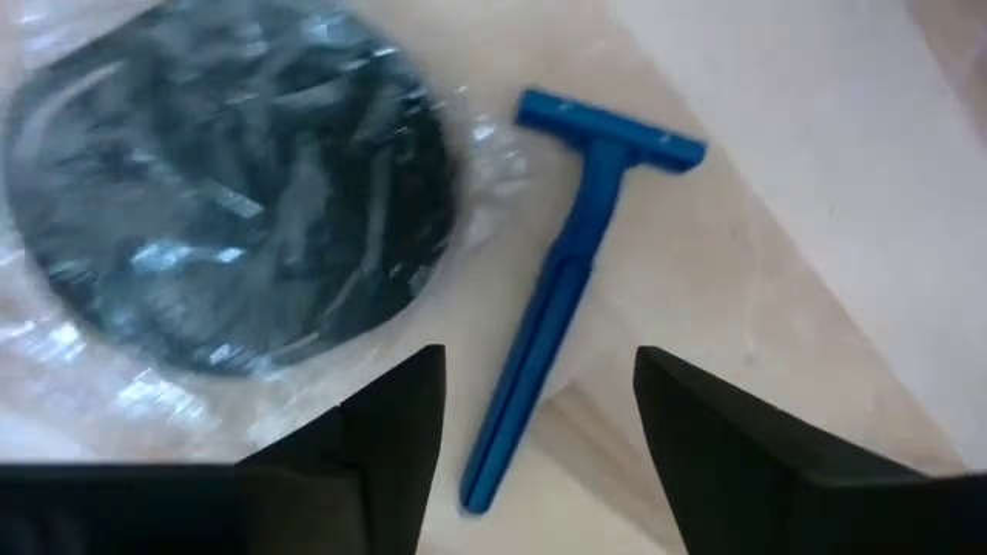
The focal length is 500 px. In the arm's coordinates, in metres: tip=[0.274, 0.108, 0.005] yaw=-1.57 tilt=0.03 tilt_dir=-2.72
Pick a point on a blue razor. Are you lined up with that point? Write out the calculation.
Blue razor: pixel (574, 278)
Spot straight below the gripper: (538, 345)
Offset right in the image ≈ 0.007 m
Offset up in the image ≈ 0.017 m
Image right, in the arm's axes = (cos(yaw), sin(yaw)) = (cos(-1.57), sin(-1.57)) = (0.001, -1.000)
Image up, in the arm's axes = (-sin(yaw), cos(yaw)) = (1.000, 0.001)
Move = offset right × image right + offset up × image up = 0.007 × (0.001, -1.000) + 0.017 × (1.000, 0.001) = (0.017, -0.007) m
Goal = tip + move = (0.274, 0.108) + (0.017, -0.007) = (0.291, 0.101) m
Length of the move = √(0.017² + (-0.007)²) = 0.018 m
Lined up (within 0.02 m)? 0.018 < 0.02, so yes
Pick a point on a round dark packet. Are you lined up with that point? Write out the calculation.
Round dark packet: pixel (232, 195)
Spot straight below the gripper: (538, 345)
Offset right in the image ≈ -0.068 m
Offset up in the image ≈ 0.034 m
Image right, in the arm's axes = (cos(yaw), sin(yaw)) = (cos(-1.57), sin(-1.57)) = (0.001, -1.000)
Image up, in the arm's axes = (-sin(yaw), cos(yaw)) = (1.000, 0.001)
Move = offset right × image right + offset up × image up = -0.068 × (0.001, -1.000) + 0.034 × (1.000, 0.001) = (0.034, 0.068) m
Goal = tip + move = (0.274, 0.108) + (0.034, 0.068) = (0.308, 0.176) m
Length of the move = √(0.034² + 0.068²) = 0.076 m
Lined up (within 0.02 m)? 0.076 ≥ 0.02, so no
